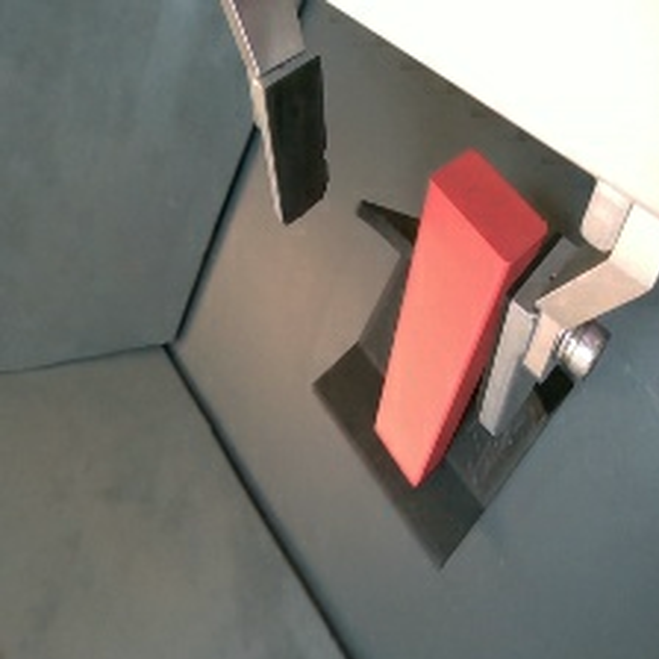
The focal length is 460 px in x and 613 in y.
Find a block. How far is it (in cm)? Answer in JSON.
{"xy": [478, 236], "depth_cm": 16.4}
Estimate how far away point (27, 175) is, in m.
0.360
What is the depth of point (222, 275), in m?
0.397
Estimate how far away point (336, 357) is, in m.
0.341
